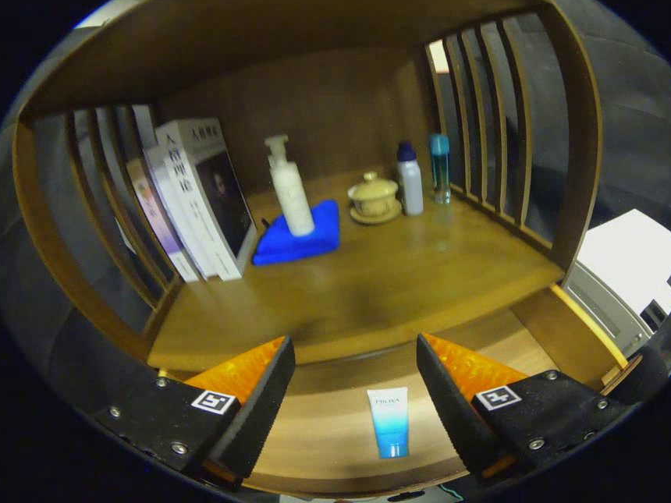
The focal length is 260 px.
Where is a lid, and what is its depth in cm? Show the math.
Position in the image: (374, 188)
Edges: (353, 186), (398, 186)
Size in the image = 398 - 353 = 45 px
True size: about 7.6 cm
Depth = focal length * true size / size in the image = 260 * 7.6 / 45 = 43.9 cm
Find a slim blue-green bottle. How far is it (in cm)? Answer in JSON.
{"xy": [442, 168], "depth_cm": 41.9}
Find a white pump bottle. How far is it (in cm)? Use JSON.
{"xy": [289, 188], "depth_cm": 36.9}
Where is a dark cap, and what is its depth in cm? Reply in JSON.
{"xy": [406, 152], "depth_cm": 37.9}
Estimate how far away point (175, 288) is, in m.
0.33
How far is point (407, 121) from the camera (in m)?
0.44
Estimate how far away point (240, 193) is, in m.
0.44
